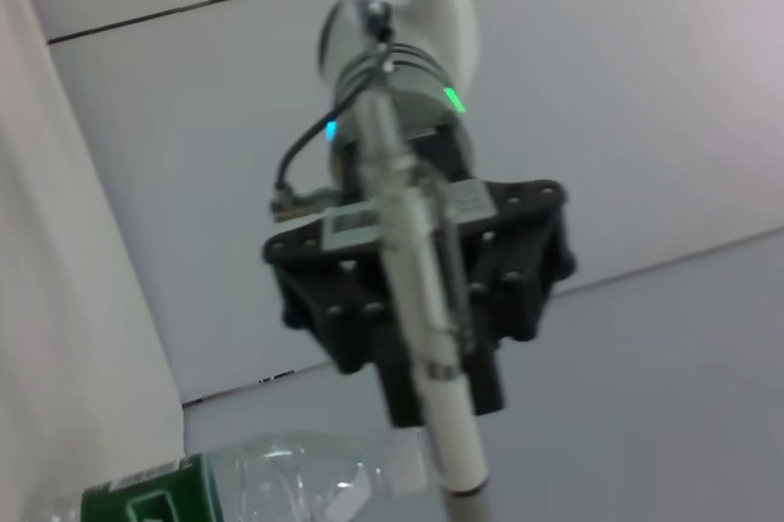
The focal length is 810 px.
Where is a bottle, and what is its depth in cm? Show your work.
Position in the image: (302, 484)
Endpoints: (84, 491), (427, 483)
Span in pixels = sqrt((427 - 84)**2 + (491 - 483)**2) = 343 px
True span ~ 15.1 cm
Distance = focal length * true span / span in pixels = 810 * 15.1 / 343 = 35.7 cm
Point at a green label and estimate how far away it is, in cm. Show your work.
Position in the image: (168, 502)
Endpoints: (82, 497), (216, 497)
Span in pixels = 216 - 82 = 134 px
True span ~ 6.0 cm
Distance = focal length * true span / span in pixels = 810 * 6.0 / 134 = 36.3 cm
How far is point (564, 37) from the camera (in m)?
0.843
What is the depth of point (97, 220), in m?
0.714
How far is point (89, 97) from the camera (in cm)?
77.8
